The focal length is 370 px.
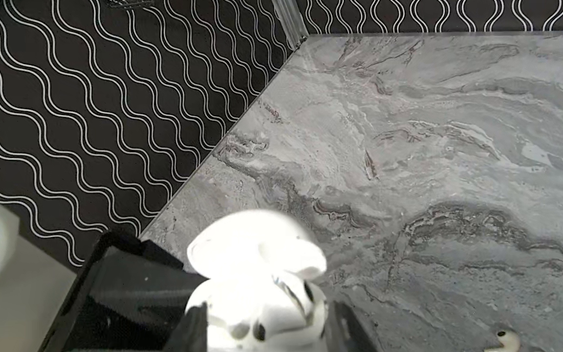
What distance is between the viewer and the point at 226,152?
2.140 feet

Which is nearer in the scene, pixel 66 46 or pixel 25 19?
pixel 25 19

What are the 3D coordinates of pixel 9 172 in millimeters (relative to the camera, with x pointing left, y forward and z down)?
(373, 487, -6)

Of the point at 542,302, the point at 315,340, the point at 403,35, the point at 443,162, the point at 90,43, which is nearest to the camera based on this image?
the point at 315,340

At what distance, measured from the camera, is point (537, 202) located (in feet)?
1.302

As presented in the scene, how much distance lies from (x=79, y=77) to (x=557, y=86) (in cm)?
66.3

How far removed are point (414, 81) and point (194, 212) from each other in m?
0.403

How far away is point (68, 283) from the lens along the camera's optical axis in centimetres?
17.8

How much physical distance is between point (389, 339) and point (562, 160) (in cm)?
26.3

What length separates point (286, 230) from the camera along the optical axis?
0.409 ft

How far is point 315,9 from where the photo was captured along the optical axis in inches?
31.12

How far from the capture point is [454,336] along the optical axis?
1.168 feet

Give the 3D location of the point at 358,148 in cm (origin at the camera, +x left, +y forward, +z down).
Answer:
(-11.0, 53.7, -4.1)

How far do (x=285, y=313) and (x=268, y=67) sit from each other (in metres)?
0.765

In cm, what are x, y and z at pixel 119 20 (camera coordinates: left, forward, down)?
(26.0, 54.3, -23.3)

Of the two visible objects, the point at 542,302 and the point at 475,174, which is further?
the point at 475,174

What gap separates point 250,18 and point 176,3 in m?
0.190

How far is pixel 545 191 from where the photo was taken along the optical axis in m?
0.400

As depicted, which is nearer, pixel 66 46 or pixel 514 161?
pixel 514 161

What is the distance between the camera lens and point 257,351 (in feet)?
0.393

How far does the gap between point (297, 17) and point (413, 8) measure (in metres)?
0.272

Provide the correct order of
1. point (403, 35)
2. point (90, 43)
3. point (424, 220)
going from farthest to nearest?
point (403, 35), point (90, 43), point (424, 220)

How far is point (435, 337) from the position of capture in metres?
0.362
